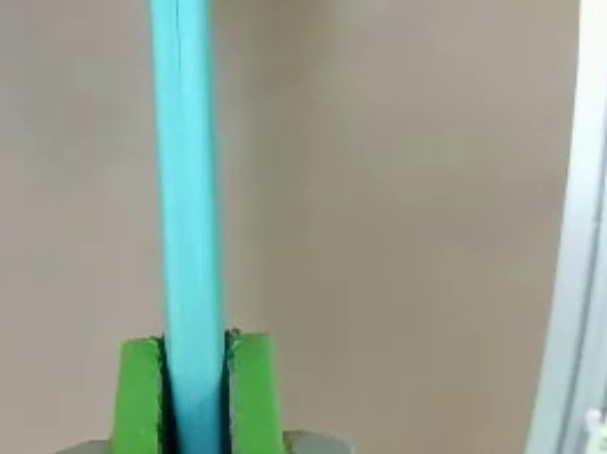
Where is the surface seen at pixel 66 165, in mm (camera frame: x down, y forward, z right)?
(-30, 407, -118)

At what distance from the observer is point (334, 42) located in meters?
0.403

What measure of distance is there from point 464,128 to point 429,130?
0.70 inches

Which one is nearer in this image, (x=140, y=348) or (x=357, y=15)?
(x=140, y=348)

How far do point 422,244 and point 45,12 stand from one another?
0.222 meters

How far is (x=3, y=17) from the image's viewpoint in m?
0.395

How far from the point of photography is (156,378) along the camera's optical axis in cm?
13.4

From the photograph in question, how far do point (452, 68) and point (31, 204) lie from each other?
0.222m

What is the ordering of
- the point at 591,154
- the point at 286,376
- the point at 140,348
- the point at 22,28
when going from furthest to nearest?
the point at 591,154 > the point at 286,376 > the point at 22,28 > the point at 140,348

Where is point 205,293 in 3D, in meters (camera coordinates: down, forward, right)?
(0.011, 0.134, -0.016)

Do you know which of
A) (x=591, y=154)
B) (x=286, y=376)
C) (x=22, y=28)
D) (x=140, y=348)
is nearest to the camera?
(x=140, y=348)

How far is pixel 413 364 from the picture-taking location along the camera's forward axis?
1.411 ft

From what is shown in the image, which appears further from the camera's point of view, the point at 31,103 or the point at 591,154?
the point at 591,154

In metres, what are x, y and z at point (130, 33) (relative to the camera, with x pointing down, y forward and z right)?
(-0.095, 0.399, -0.083)

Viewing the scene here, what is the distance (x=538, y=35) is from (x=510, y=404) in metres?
0.189

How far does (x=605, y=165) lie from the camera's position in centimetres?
56.7

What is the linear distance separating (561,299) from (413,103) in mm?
241

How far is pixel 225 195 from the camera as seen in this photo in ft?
1.354

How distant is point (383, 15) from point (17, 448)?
298 mm

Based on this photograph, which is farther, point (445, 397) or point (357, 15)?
point (445, 397)

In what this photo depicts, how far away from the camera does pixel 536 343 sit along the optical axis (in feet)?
1.414

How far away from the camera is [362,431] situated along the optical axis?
43.5 centimetres

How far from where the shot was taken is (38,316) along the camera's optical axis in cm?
41.9
